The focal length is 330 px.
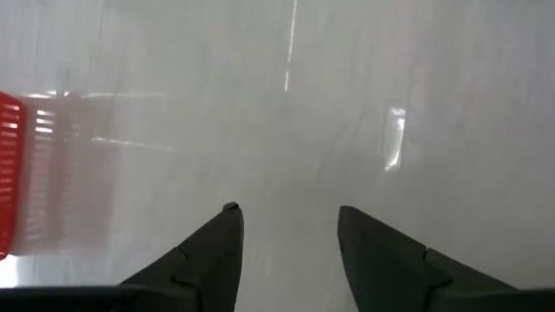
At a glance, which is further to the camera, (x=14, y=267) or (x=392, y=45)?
(x=14, y=267)

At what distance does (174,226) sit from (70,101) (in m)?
0.13

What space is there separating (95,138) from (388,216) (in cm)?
21.3

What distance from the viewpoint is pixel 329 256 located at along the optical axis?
20.2cm

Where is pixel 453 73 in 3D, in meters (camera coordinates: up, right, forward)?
(0.047, 0.101, 0.193)

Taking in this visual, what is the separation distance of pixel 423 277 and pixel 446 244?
0.15 m

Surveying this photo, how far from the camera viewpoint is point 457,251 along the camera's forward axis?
0.19 meters

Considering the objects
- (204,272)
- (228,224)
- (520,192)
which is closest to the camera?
(204,272)

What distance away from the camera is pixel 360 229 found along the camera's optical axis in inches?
3.41

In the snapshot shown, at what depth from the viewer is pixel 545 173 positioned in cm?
18.2

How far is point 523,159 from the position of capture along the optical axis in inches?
7.24

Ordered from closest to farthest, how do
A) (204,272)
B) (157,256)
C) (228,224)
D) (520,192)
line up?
(204,272)
(228,224)
(520,192)
(157,256)

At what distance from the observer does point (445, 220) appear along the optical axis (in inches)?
7.49

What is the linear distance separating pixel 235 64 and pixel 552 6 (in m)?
0.18

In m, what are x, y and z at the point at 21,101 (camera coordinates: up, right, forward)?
(0.044, -0.207, 0.255)

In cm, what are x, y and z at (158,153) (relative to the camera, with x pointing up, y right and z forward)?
(0.1, -8.4, 22.8)

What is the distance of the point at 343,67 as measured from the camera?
20.5 centimetres

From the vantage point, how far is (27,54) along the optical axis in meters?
0.26

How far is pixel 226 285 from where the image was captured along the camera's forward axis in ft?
0.25

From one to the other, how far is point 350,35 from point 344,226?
14.5 centimetres

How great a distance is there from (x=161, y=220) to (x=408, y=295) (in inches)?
7.63

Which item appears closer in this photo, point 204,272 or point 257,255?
point 204,272

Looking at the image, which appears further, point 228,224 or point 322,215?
point 322,215
